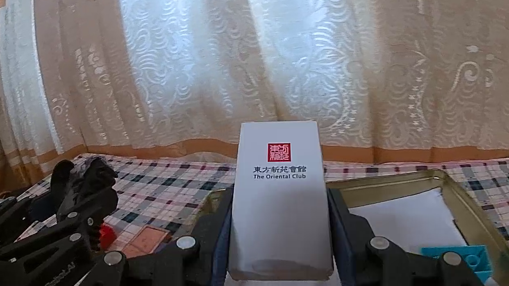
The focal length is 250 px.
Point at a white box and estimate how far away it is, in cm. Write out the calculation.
Position in the image: (280, 221)
Opposite edges: (232, 200), (326, 200)
Apparent size = 326 − 232 = 94 px
Real size ≈ 4.0 cm
Distance from the camera = focal length × real size / apparent size = 250 × 4.0 / 94 = 10.6 cm
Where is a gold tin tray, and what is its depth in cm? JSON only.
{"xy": [474, 225], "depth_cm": 18.7}
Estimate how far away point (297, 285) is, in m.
0.198
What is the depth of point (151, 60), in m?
0.418
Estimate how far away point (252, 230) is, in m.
0.095
